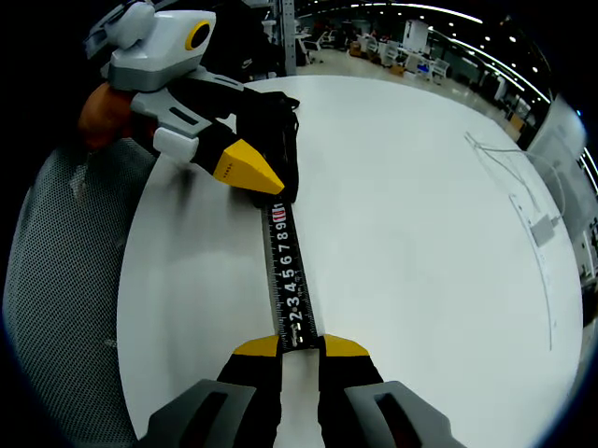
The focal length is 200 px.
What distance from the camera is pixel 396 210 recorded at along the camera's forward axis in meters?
0.170

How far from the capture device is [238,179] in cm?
12.9

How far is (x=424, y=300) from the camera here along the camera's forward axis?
0.432 feet

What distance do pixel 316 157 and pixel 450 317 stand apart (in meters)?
0.208

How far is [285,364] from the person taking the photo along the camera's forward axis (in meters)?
0.116

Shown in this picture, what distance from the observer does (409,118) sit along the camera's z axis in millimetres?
253

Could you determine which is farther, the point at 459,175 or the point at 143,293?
the point at 459,175

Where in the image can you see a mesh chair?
(65,280)

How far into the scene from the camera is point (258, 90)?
0.329 metres

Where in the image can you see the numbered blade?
(286, 271)

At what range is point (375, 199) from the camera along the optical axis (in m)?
0.176

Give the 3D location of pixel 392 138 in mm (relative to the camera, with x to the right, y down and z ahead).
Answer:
(123, -134, 220)

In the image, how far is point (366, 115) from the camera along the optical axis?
0.812ft

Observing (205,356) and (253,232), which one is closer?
(205,356)

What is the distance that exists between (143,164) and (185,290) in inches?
9.40

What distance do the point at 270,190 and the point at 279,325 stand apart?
90mm

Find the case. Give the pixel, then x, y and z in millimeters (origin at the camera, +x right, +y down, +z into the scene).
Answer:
(271, 131), at (-24, -88, 144)

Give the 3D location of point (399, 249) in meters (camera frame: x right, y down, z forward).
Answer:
(0.083, 0.010, 0.152)

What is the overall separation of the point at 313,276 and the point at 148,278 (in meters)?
0.156

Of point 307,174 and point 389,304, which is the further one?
point 307,174
